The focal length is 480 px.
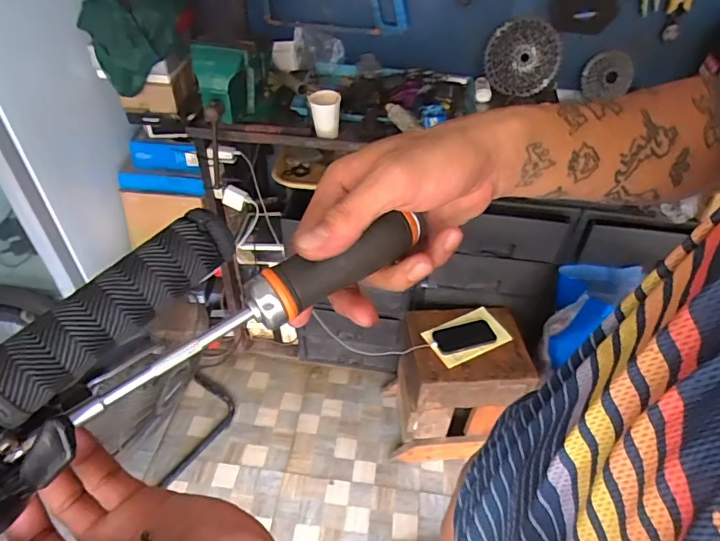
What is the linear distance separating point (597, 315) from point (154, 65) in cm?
120.3

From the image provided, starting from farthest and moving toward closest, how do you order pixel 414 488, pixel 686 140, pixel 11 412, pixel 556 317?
pixel 414 488, pixel 556 317, pixel 686 140, pixel 11 412

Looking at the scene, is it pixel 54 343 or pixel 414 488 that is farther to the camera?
pixel 414 488

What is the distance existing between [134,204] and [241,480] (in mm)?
891

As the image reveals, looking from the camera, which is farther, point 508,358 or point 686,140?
point 508,358

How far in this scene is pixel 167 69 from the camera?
1234 millimetres

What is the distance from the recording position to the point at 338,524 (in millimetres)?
1342

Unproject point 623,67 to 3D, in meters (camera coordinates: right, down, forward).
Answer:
(0.675, -0.519, 1.238)

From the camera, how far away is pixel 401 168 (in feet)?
0.83

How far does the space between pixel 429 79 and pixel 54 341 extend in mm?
1222

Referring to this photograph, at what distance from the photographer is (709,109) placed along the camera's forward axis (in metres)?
0.35

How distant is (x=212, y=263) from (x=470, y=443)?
1.36 metres

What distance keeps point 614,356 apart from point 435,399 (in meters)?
0.96

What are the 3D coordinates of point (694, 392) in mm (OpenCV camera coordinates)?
(159, 58, 229)

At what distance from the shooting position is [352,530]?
4.380ft

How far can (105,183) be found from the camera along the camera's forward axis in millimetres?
1442

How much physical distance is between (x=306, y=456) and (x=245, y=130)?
3.194 ft

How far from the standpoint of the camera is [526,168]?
0.30 metres

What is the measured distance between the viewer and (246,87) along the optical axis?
1087 mm

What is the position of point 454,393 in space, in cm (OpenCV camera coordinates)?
(24.3, 31.5, 123.7)

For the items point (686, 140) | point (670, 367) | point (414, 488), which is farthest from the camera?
point (414, 488)

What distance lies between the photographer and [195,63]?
991 millimetres

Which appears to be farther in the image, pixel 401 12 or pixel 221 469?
pixel 221 469
